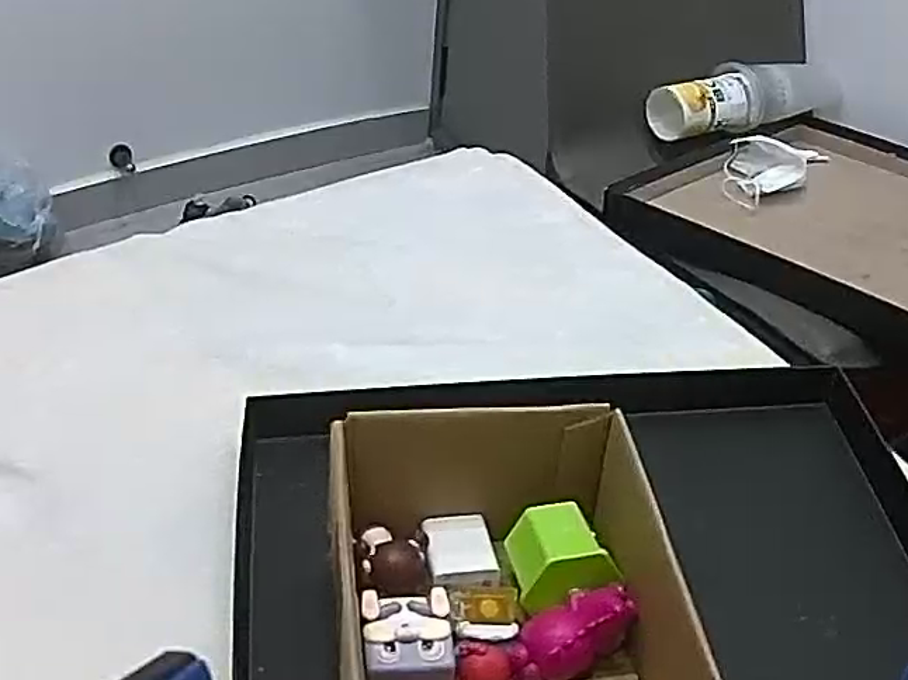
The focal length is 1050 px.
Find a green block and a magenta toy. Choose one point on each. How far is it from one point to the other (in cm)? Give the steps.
Green block: at (557, 548), depth ≈ 53.2 cm
Magenta toy: at (572, 631), depth ≈ 50.9 cm
Difference across the image ≈ 3.9 cm
Depth difference = 53.2 − 50.9 = 2.3 cm
Total distance = √(difference across the image² + depth difference²) = √(3.9² + 2.3²) = 4.5 cm
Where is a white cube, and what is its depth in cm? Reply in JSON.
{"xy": [464, 548], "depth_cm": 56.6}
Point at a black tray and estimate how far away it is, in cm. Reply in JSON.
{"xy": [797, 569], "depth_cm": 62.0}
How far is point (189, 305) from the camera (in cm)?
77.8
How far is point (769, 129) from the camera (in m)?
1.195
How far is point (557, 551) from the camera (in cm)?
53.2
